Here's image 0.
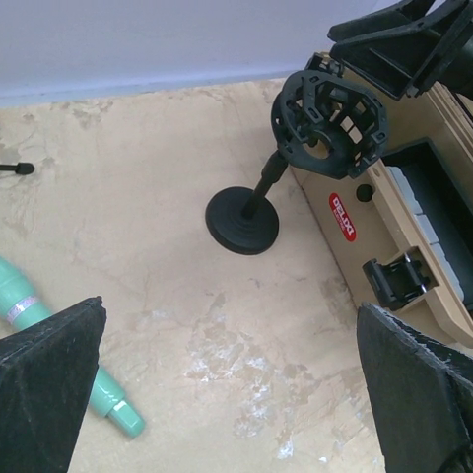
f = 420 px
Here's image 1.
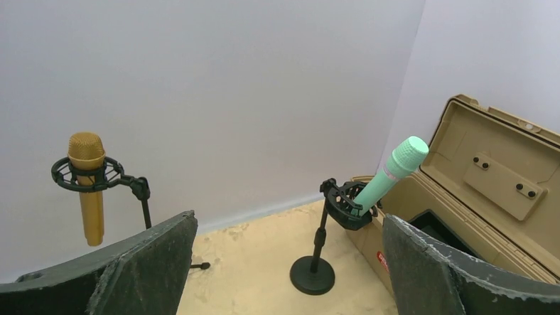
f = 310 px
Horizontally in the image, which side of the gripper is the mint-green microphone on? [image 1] right
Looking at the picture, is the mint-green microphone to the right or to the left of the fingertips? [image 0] left
